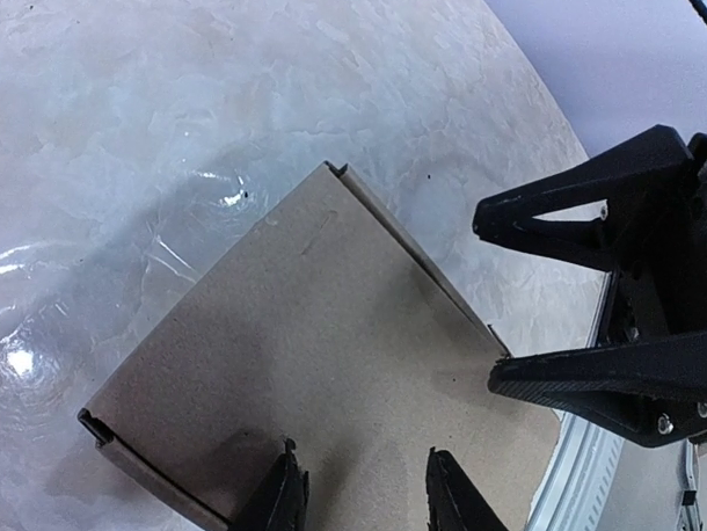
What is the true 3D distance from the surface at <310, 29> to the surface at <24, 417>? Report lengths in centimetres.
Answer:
approx. 25.6 cm
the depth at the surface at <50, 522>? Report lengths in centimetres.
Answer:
approx. 9.8 cm
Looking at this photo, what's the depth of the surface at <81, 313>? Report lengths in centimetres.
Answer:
approx. 12.7 cm
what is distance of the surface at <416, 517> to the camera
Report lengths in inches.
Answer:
approx. 4.4 in
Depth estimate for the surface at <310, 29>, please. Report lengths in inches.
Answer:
approx. 9.1 in
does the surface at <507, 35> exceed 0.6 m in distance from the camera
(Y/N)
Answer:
N
